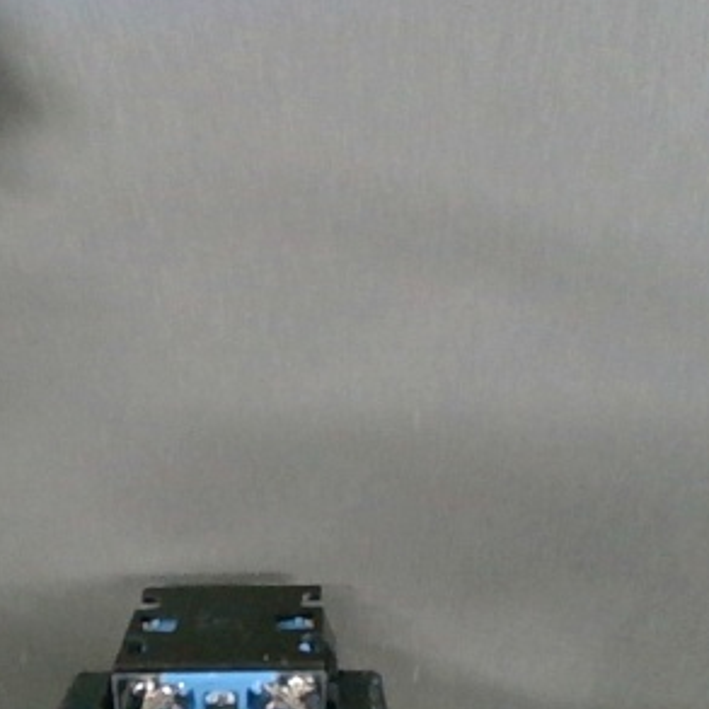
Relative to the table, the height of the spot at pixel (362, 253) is 0 millimetres.
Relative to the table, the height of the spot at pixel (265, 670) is 33 millimetres.
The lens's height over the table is 164 millimetres.
